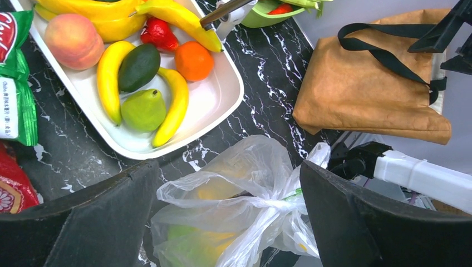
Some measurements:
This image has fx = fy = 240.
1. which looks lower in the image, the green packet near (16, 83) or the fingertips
In the image, the fingertips appear lower than the green packet near (16, 83).
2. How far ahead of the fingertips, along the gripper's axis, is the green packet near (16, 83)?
15.0 cm along the approach axis.
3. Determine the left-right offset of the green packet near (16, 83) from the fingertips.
About 25.8 cm left.
